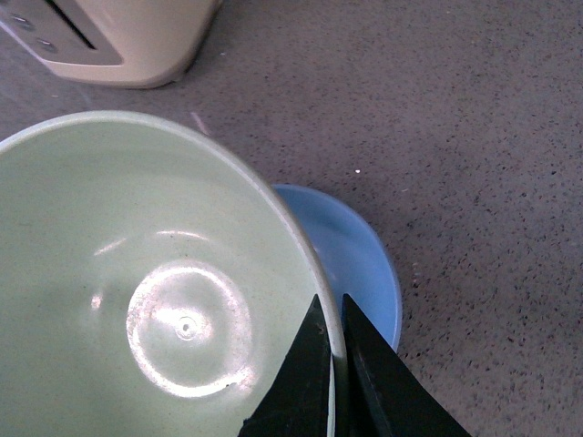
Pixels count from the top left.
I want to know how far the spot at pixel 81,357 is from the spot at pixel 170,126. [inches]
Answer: Somewhere around 4.4 in.
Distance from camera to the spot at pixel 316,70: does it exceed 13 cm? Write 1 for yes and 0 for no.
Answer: 1
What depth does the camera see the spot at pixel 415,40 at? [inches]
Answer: The depth is 10.7 in.
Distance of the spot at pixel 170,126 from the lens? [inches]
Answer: The camera is 3.1 in from the spot at pixel 170,126.
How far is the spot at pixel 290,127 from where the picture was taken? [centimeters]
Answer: 26.8 cm or so.
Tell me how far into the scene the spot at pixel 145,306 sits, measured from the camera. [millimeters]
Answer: Around 143 mm.
